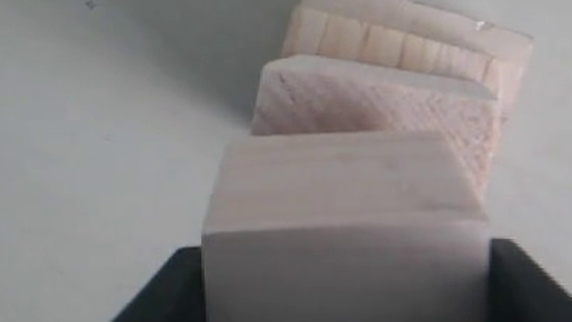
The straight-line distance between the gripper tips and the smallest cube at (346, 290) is 1.3 centimetres.
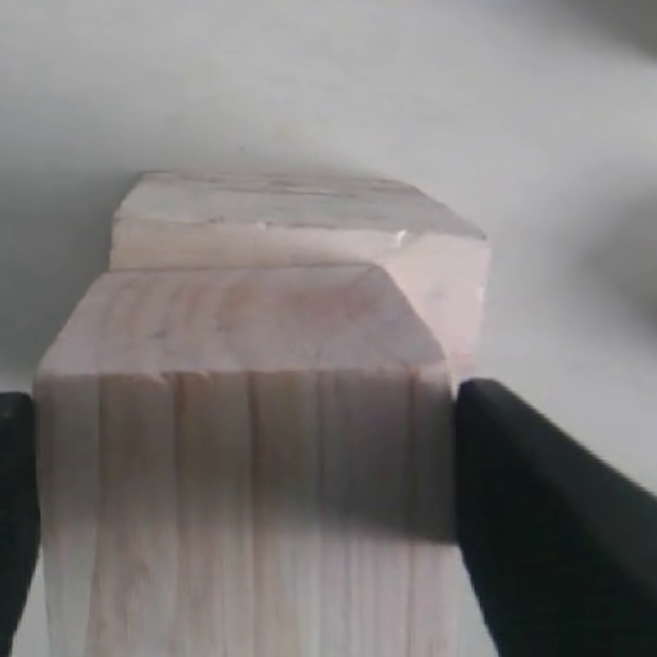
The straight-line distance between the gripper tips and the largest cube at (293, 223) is 6.6 centimetres.
